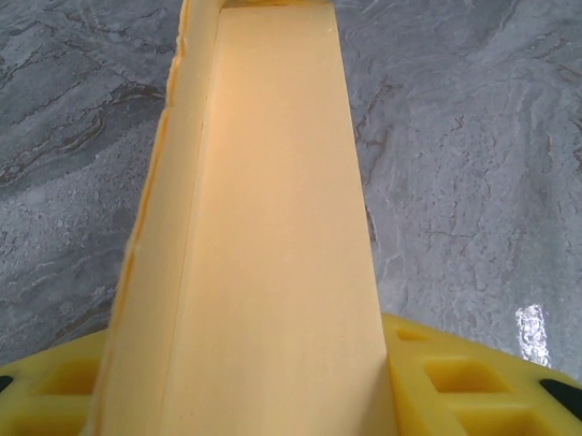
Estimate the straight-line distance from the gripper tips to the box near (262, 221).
About 0.028 meters.
